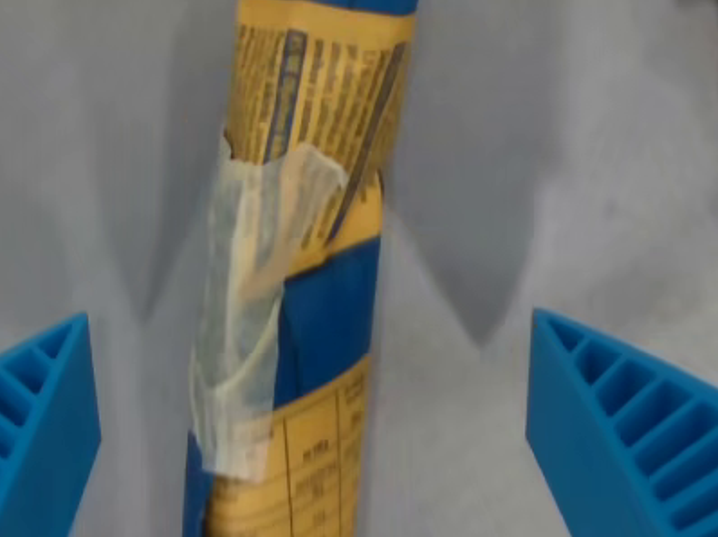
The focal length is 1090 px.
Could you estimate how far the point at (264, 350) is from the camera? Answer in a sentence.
The point at (264, 350) sits about 17.8 cm away.
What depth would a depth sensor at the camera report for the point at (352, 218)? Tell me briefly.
Roughly 18.9 cm.
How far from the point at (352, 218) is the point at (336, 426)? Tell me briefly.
3.8 cm or so.
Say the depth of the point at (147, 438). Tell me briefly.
Depth: 21.9 cm.
